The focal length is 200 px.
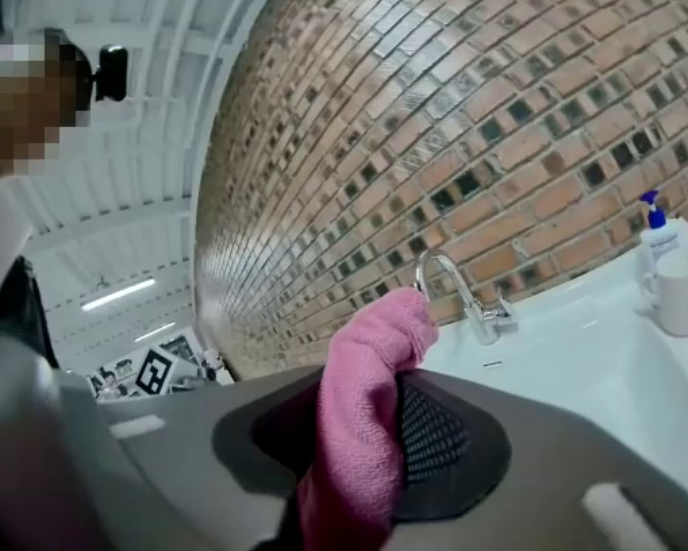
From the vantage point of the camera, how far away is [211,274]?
1949 millimetres

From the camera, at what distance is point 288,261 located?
2.942ft

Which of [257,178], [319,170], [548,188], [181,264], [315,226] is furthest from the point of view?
[181,264]

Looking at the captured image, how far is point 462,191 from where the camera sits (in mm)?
374

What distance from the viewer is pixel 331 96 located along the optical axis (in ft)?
1.603

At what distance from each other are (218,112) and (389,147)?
125.4cm

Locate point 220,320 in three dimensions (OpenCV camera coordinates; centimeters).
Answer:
(-152.8, 56.6, 235.2)

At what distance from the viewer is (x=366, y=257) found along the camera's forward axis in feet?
2.012

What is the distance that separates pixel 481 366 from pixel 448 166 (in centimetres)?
43.3

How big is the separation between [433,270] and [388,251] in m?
0.135

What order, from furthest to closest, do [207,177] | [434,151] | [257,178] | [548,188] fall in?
[207,177]
[257,178]
[434,151]
[548,188]

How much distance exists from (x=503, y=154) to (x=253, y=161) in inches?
38.11

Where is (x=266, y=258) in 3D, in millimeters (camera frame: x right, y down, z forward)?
(-394, -84, 1021)

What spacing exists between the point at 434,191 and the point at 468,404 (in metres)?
0.456

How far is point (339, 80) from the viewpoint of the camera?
0.452 metres

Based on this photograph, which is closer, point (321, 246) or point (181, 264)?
point (321, 246)

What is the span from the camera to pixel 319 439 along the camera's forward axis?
0.083 metres

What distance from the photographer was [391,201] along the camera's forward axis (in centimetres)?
49.9

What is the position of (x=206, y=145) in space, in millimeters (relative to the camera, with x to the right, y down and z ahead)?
(-1014, -919, 1184)

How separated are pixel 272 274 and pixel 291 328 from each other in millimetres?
315

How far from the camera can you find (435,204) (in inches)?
16.74

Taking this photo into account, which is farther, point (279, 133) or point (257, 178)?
point (257, 178)

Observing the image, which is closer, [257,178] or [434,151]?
[434,151]
